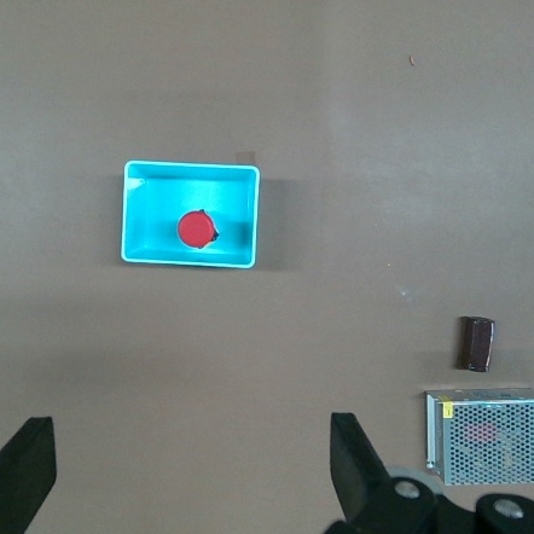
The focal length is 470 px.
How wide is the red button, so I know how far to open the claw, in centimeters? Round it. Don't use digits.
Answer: Four centimetres.
